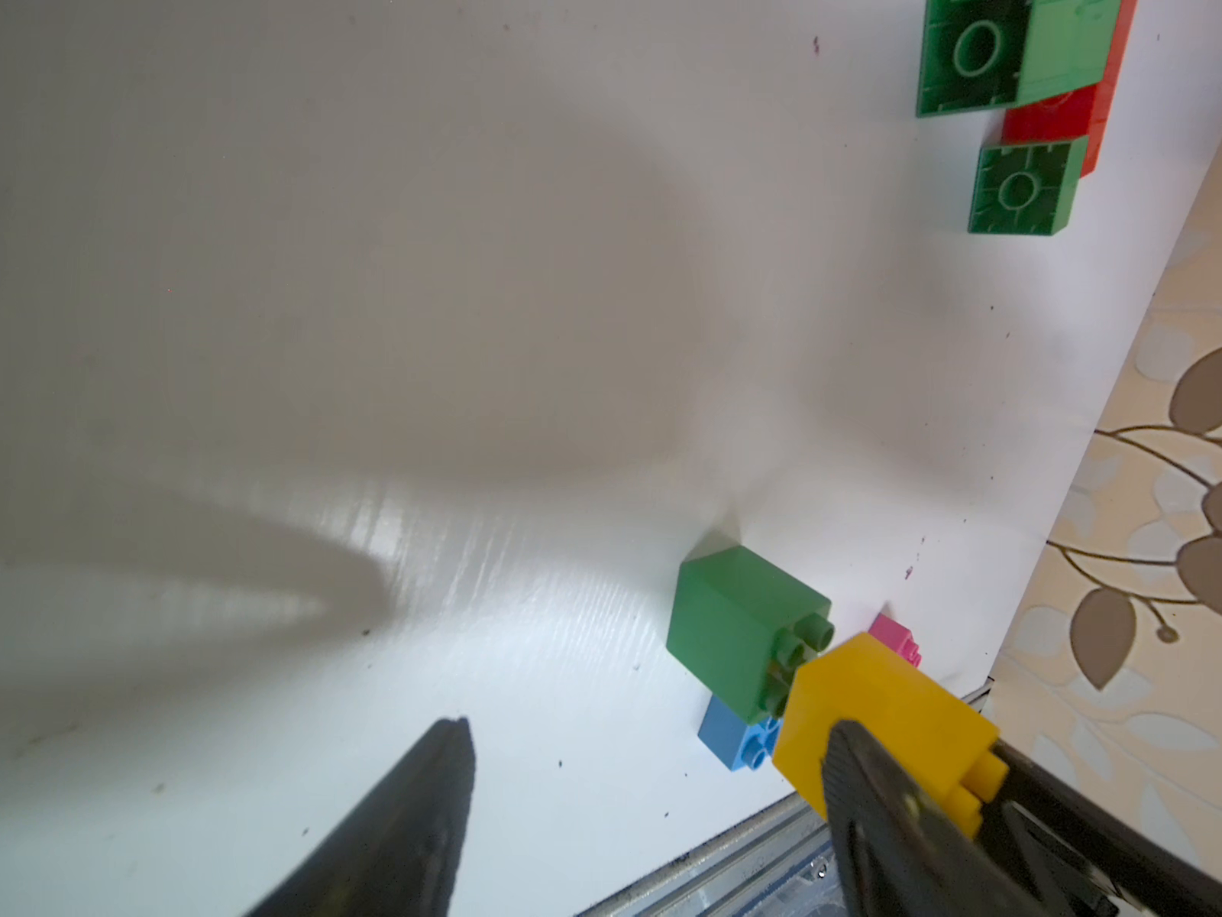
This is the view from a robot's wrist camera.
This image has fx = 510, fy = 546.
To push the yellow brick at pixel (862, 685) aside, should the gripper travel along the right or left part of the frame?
right

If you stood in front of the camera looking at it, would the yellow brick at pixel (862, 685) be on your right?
no

